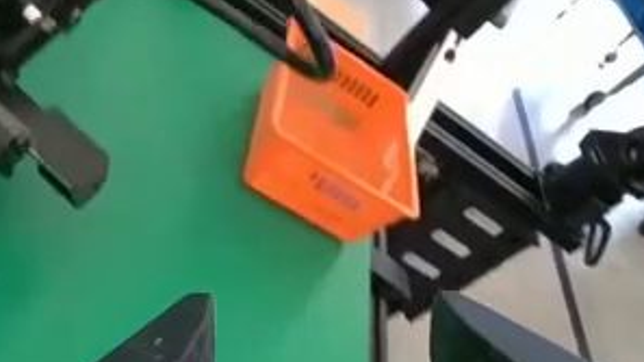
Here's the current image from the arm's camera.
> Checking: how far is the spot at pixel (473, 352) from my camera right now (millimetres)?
The depth is 89 millimetres.
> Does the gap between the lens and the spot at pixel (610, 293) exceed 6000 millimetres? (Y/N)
N
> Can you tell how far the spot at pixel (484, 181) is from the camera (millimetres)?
The spot at pixel (484, 181) sits about 696 millimetres away.
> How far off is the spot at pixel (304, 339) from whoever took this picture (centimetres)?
The camera is 41 centimetres from the spot at pixel (304, 339).
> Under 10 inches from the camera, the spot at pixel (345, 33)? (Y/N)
N
